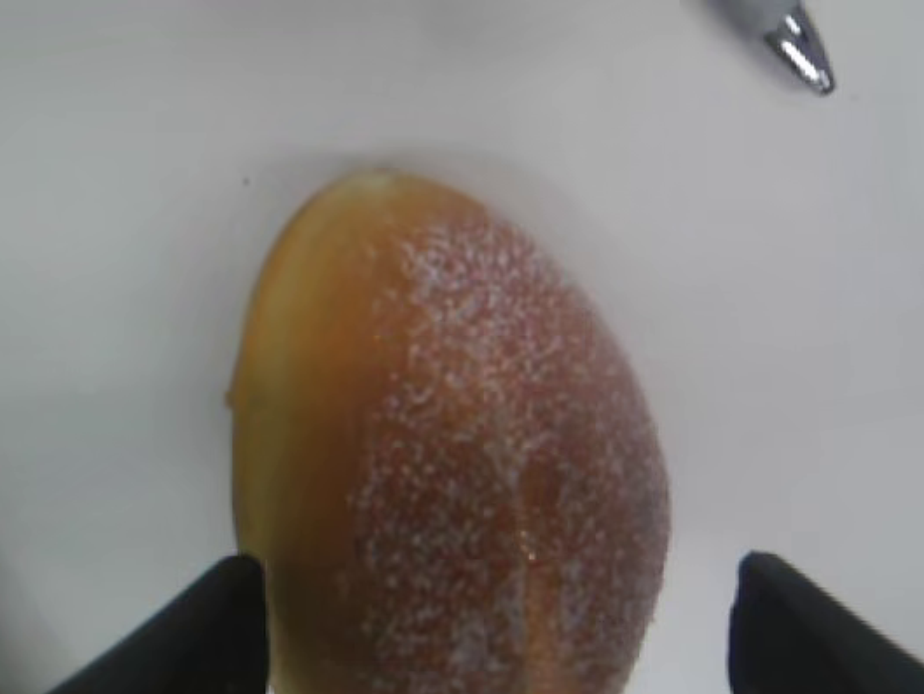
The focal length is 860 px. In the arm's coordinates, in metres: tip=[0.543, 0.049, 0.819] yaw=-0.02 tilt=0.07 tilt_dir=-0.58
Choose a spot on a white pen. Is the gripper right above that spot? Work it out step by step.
White pen: pixel (772, 27)
Where the gripper would land: (501, 617)
Error right in the image ≈ 0.047 m
Error up in the image ≈ 0.076 m
Image right, in the arm's axes = (cos(yaw), sin(yaw)) = (cos(-0.02), sin(-0.02)) = (1.000, -0.020)
Image up, in the arm's axes = (-sin(yaw), cos(yaw)) = (0.020, 1.000)
Move = error right * image right + error up * image up = 0.047 * (1.000, -0.020) + 0.076 * (0.020, 1.000) = (0.049, 0.075) m
New position = tip + move = (0.543, 0.049) + (0.049, 0.075) = (0.592, 0.124) m
Distance to move = sqrt(0.049^2 + 0.075^2) = 0.090 m
Lined up (within 0.02 m)? 0.090 >= 0.02, so no
